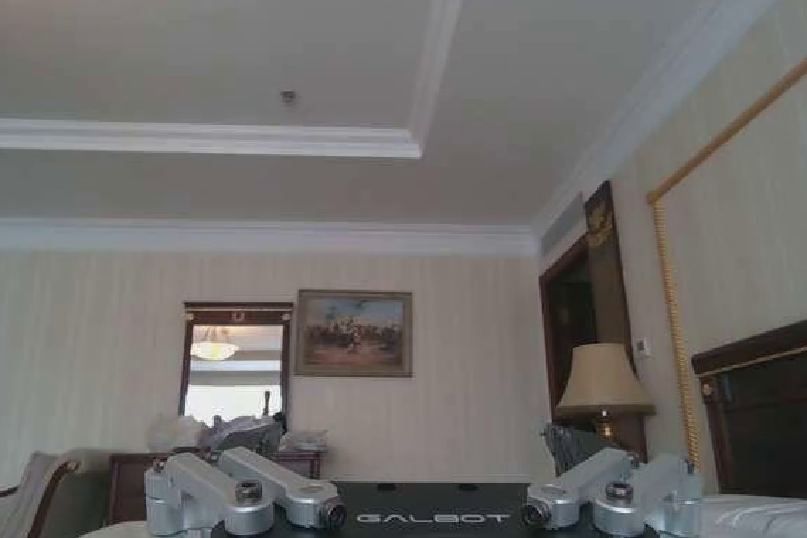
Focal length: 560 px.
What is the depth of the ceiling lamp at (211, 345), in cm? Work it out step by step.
Physical span: about 26.0 cm
Edge pixels: (195, 356), (229, 335)
Apparent span = sqrt((229 - 195)^2 + (356 - 335)^2) = 40 px
Distance = focal length * physical span / apparent span = 560 * 26.0 / 40 = 364.0 cm
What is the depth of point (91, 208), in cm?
375.6
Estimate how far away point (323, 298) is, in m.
3.95
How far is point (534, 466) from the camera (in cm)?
374.7
